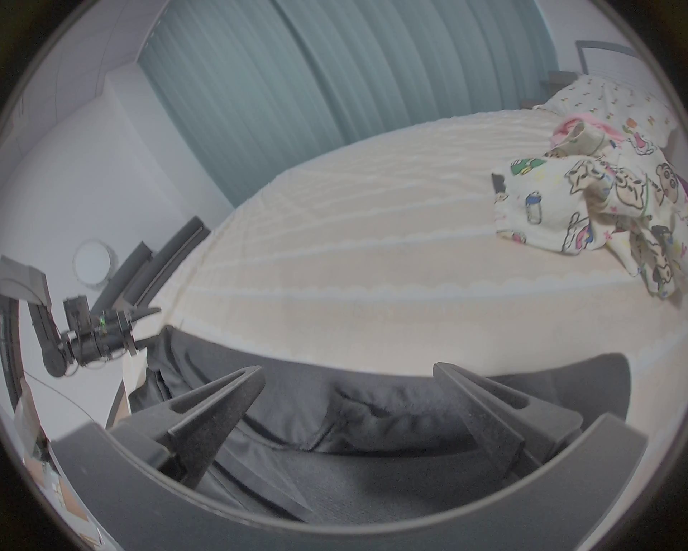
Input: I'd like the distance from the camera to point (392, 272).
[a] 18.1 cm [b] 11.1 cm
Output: [a]
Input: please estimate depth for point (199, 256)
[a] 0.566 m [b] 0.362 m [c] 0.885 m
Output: [a]
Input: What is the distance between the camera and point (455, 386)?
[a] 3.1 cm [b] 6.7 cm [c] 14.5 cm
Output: [b]
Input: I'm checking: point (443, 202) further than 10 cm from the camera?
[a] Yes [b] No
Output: [a]
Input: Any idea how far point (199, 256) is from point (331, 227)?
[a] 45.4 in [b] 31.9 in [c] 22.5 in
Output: [c]
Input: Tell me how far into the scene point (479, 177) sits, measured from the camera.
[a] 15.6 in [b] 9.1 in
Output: [b]
